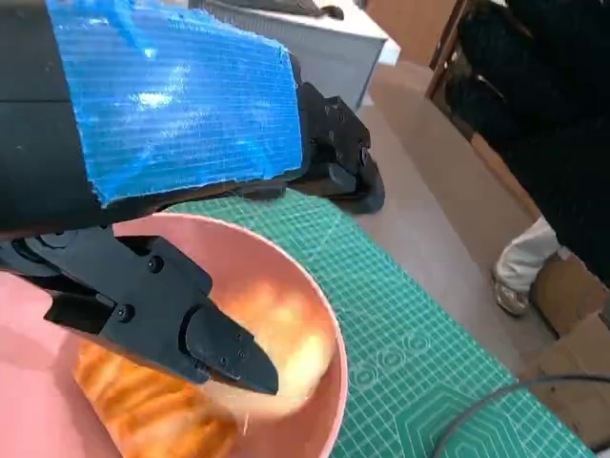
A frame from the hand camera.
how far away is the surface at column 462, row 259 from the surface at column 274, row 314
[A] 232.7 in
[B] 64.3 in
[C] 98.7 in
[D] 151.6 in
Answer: B
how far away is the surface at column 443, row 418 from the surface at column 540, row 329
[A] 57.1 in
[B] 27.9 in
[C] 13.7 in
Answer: A
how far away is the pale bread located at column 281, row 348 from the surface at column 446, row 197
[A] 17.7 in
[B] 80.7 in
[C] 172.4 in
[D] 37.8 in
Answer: B
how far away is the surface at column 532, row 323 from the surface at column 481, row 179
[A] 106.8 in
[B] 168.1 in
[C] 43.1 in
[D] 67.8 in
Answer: C
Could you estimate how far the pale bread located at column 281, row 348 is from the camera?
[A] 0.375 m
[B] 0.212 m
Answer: B
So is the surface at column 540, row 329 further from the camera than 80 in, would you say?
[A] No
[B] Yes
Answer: A
